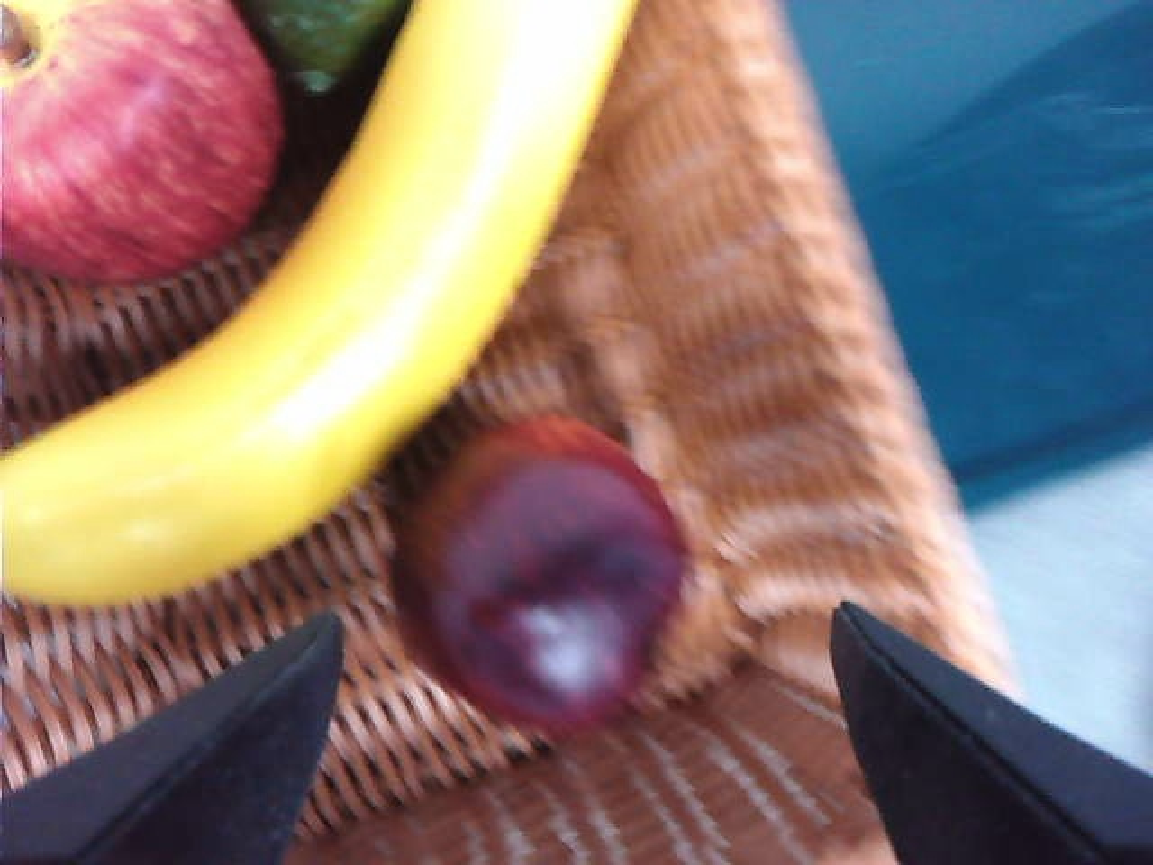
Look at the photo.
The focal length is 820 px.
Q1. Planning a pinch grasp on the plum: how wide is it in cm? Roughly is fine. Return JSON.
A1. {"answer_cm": 5}

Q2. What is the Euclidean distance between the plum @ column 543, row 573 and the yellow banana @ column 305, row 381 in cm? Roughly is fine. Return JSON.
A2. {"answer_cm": 6}

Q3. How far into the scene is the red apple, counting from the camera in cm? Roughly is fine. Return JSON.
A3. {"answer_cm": 14}

